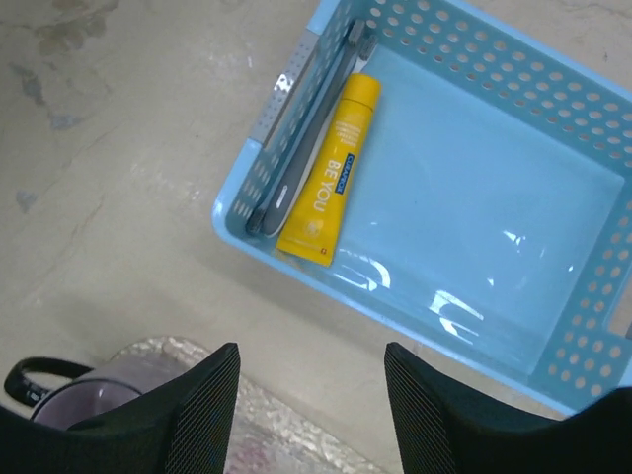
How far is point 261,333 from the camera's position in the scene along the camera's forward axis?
350mm

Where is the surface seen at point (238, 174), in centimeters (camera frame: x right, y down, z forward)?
(-4.8, -3.9, 26.9)

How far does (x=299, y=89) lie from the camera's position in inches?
11.65

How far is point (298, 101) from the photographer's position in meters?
0.305

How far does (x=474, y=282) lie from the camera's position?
0.355 metres

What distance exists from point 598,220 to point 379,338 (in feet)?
0.696

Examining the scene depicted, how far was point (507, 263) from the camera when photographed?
0.356 meters

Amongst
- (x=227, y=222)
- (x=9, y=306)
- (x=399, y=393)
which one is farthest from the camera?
(x=9, y=306)

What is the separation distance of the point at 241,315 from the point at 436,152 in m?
0.210

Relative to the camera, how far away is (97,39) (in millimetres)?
353

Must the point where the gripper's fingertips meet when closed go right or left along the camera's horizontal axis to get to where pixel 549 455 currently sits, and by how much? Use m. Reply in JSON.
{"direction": "right", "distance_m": 0.027}

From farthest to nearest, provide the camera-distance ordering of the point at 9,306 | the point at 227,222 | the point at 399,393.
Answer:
the point at 9,306
the point at 227,222
the point at 399,393

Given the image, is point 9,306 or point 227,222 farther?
point 9,306

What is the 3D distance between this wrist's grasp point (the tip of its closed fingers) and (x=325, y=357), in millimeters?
214

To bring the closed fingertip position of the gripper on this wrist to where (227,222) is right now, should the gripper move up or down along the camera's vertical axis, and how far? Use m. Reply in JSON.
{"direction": "up", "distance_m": 0.047}

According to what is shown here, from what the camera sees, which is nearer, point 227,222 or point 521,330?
point 227,222

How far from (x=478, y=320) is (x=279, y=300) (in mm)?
166

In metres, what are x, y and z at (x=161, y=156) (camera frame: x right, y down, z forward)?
(-0.126, -0.066, 0.352)

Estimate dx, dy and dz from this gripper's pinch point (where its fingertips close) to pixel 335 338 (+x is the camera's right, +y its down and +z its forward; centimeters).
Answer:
(1.7, 4.5, 20.6)

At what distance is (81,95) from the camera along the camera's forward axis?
35.1 centimetres

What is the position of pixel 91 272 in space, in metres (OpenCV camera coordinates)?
(-0.182, 0.028, 0.346)

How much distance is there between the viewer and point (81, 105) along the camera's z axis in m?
0.351

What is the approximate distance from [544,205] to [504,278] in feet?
0.233

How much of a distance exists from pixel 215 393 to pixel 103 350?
284 mm

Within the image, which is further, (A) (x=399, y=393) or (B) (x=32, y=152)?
(B) (x=32, y=152)

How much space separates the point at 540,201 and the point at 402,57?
0.168m

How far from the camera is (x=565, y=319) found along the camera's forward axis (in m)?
0.349
